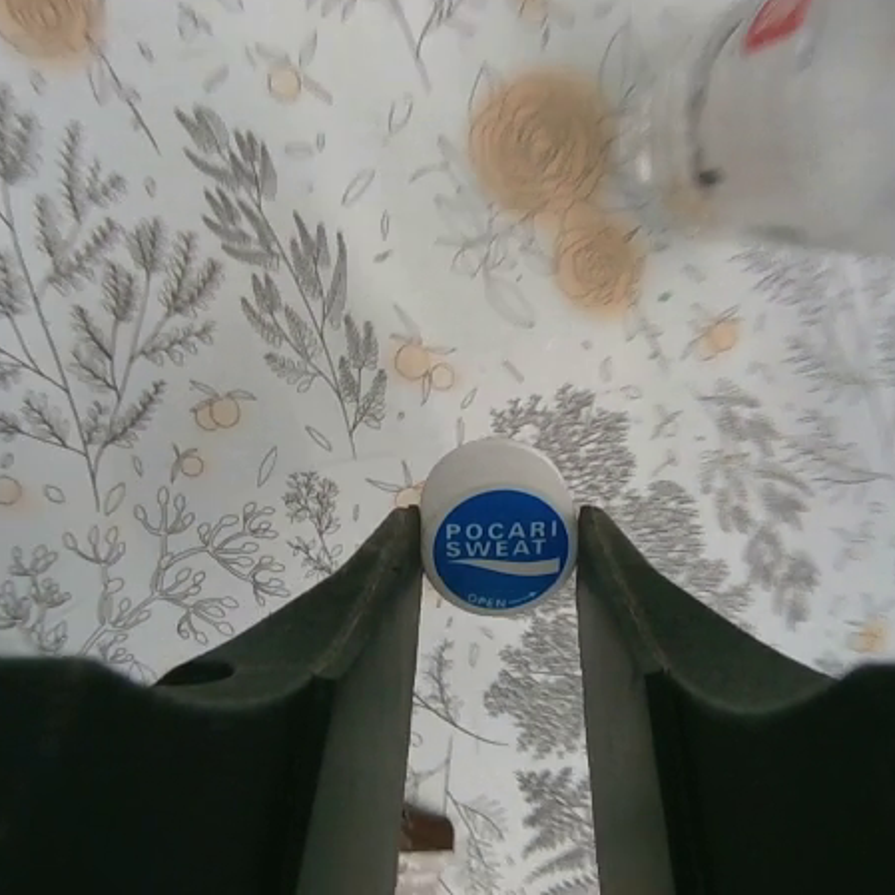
What would you say the width of the pale whitish cap at 497,507 is? Use cm. Roughly is fine. 3 centimetres.
Where along the depth axis is the pale whitish cap at 497,507, counting from the camera? Use cm. Roughly is fine. 14 centimetres.
So how far away from us is the red-and-white label at 780,16 in this picture? Use cm. Roughly is fine. 15 centimetres.
